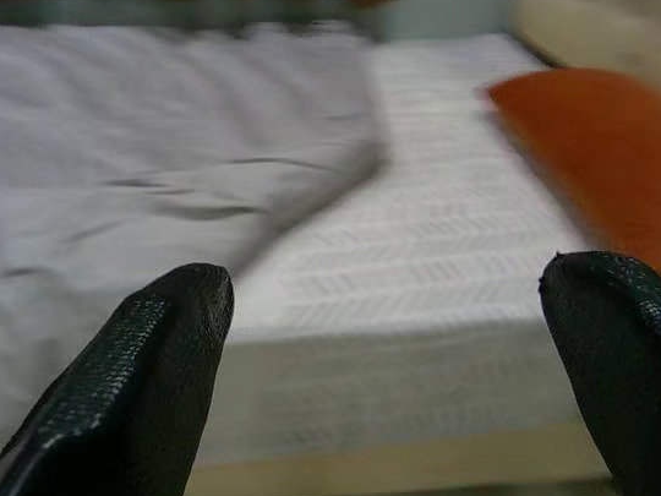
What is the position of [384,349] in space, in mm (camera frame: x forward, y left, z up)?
(514, -57, -105)

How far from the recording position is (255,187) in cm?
57.3

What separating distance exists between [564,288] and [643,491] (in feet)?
0.11

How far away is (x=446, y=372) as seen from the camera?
0.53 metres

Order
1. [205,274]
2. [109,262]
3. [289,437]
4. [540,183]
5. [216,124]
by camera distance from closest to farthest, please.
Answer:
[205,274] → [109,262] → [289,437] → [540,183] → [216,124]

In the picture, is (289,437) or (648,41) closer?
(289,437)

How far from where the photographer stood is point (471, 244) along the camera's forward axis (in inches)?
22.76

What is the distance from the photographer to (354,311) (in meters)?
0.51

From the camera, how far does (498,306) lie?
51.4 cm

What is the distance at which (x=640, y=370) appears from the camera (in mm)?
68

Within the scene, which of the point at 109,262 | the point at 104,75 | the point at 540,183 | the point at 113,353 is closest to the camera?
the point at 113,353

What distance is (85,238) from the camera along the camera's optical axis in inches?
19.99

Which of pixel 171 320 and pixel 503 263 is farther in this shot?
pixel 503 263

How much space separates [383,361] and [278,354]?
0.11m

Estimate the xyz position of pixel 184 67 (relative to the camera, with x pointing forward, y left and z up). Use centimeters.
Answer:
(100.5, 29.4, 36.3)

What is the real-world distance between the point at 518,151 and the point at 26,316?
26.47 inches

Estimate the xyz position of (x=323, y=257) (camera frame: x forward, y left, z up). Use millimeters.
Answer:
(563, 7, -11)

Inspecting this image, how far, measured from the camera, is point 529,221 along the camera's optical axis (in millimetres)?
608

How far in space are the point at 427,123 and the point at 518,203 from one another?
269 millimetres

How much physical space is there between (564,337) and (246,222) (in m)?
0.47

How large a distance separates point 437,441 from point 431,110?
1.829ft

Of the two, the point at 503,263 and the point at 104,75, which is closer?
the point at 503,263

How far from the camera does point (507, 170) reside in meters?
0.71
